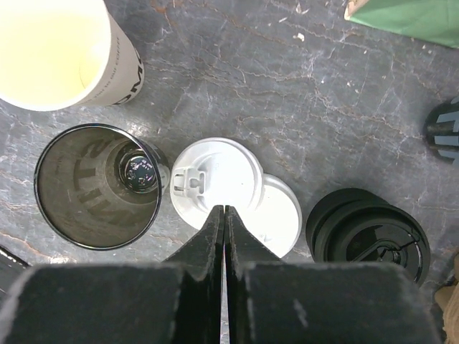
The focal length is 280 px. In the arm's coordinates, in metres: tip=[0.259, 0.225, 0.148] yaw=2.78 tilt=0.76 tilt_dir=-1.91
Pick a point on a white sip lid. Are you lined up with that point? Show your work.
White sip lid: at (216, 172)
Going straight down, the gripper lands at: (227, 183)
Gap right in the image ~ -0.010 m
Gap up in the image ~ 0.010 m
Image right, in the arm's axes = (cos(yaw), sin(yaw)) = (cos(2.78), sin(2.78)) = (-0.935, 0.354)
Image up, in the arm's axes = (-sin(yaw), cos(yaw)) = (-0.354, -0.935)
Move = gap right * image right + gap up * image up = -0.010 * (-0.935, 0.354) + 0.010 * (-0.354, -0.935) = (0.006, -0.013) m
New position = tip + move = (0.259, 0.225) + (0.006, -0.013) = (0.265, 0.212) m
Length of the move = sqrt(0.006**2 + (-0.013)**2) = 0.014 m
Lined up (within 0.02 m)? 0.014 < 0.02, so yes
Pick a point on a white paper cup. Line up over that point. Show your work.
White paper cup: at (67, 55)
Going straight down, the gripper lands at: (227, 183)
Gap right in the image ~ -0.142 m
Gap up in the image ~ 0.115 m
Image right, in the arm's axes = (cos(yaw), sin(yaw)) = (cos(2.78), sin(2.78)) = (-0.935, 0.354)
Image up, in the arm's axes = (-sin(yaw), cos(yaw)) = (-0.354, -0.935)
Move = gap right * image right + gap up * image up = -0.142 * (-0.935, 0.354) + 0.115 * (-0.354, -0.935) = (0.092, -0.158) m
New position = tip + move = (0.259, 0.225) + (0.092, -0.158) = (0.351, 0.067) m
Length of the move = sqrt(0.092**2 + (-0.158)**2) = 0.183 m
Lined up already (within 0.02 m)? 0.183 >= 0.02, so no
